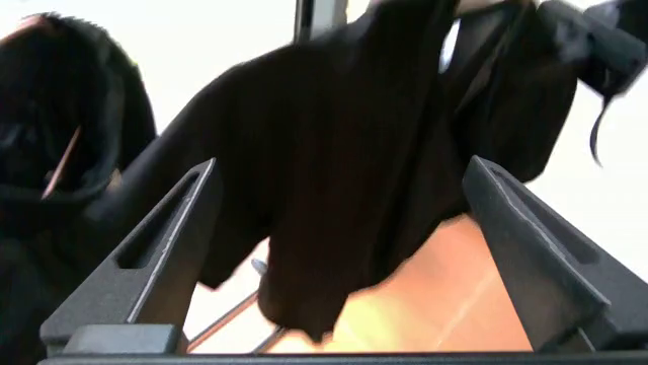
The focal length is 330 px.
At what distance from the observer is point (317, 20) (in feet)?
2.862

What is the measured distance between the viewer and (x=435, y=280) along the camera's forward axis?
140.4 centimetres

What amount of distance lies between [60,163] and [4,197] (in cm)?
7.7

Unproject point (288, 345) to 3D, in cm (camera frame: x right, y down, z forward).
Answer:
(-11.7, 58.7, 114.4)

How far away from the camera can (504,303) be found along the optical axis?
4.449ft

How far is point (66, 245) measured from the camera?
0.284m

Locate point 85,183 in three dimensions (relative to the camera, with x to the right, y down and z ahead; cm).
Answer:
(-22.3, 0.3, 30.4)

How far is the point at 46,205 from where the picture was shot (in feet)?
0.853

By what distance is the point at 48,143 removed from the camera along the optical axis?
30.9 centimetres

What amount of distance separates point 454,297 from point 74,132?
1425 millimetres

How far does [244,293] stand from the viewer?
1263mm

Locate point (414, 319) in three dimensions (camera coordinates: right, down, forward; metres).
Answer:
(0.374, 0.557, 1.284)

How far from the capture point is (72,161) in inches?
12.44

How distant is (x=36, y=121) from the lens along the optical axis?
0.302 metres
